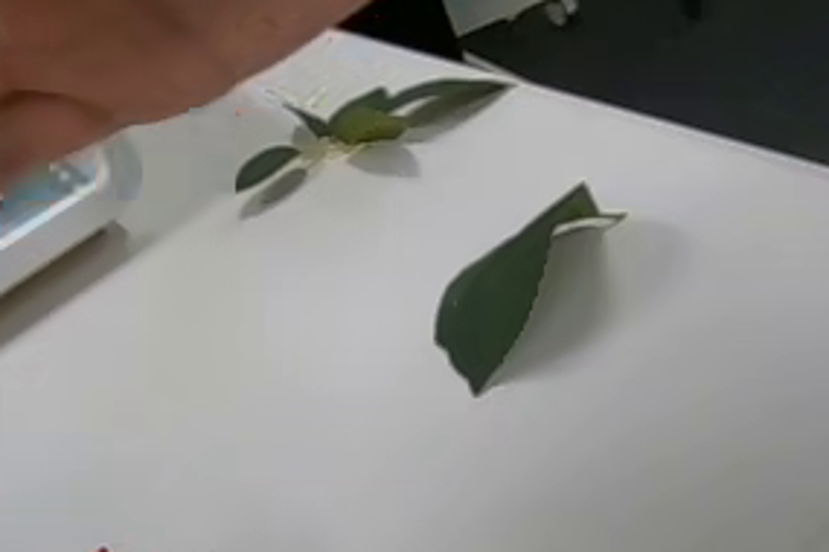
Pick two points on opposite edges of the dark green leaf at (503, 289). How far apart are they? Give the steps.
True size ≈ 9.1 cm
Endpoints: (449, 358), (585, 187)
Size in pixels = √((585 − 449)² + (358 − 187)²) = 218 px
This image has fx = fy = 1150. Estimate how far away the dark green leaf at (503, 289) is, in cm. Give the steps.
Depth = focal length × true size / size in pixels = 1150 × 9.1 / 218 = 48.0 cm
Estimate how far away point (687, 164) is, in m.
0.529
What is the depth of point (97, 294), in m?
0.615
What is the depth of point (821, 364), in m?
0.412
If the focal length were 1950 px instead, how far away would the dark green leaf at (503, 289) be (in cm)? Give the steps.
Depth = focal length × true size / size in pixels = 1950 × 9.1 / 218 = 81.4 cm
